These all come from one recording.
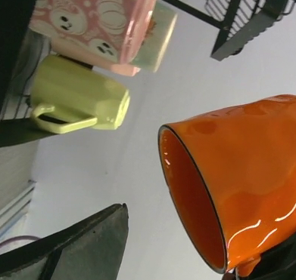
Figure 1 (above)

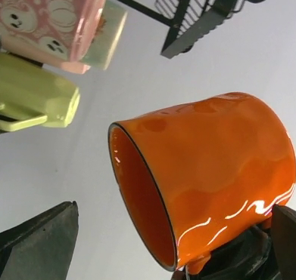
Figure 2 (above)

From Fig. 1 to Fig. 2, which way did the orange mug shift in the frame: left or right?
left
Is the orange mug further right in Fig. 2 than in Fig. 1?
no
